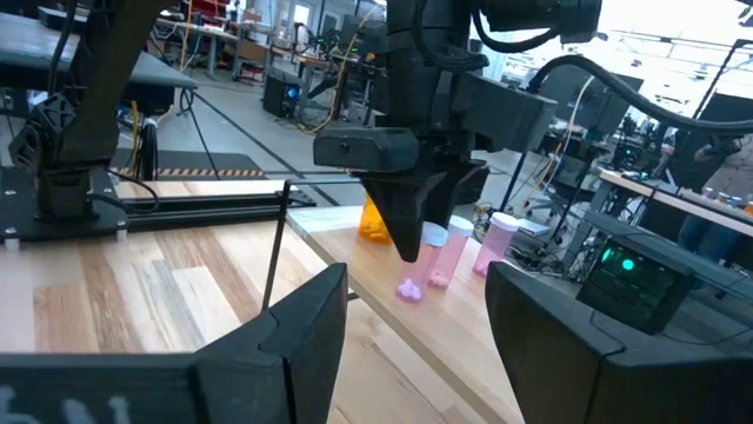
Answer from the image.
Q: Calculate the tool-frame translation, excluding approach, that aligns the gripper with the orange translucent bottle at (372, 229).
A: The sideways and vertical offset from the gripper's axis to the orange translucent bottle at (372, 229) is 2.1cm left and 9.3cm down.
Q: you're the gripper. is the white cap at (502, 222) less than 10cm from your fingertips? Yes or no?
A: No
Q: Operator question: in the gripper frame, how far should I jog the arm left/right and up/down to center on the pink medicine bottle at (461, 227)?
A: Aligning the claw with the pink medicine bottle at (461, 227) in the end effector's frame takes 5.5cm right and 6.6cm down.
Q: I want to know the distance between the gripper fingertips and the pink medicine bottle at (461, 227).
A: The distance separating the pink medicine bottle at (461, 227) from the fingertips is 21.4cm.
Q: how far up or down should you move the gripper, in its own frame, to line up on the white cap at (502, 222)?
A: For the arm to point straight at the white cap at (502, 222), its up/down shift in the gripper's frame is 7.7cm down.
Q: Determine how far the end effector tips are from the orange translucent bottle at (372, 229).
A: The orange translucent bottle at (372, 229) lies roughly 27.3cm from the fingertips.
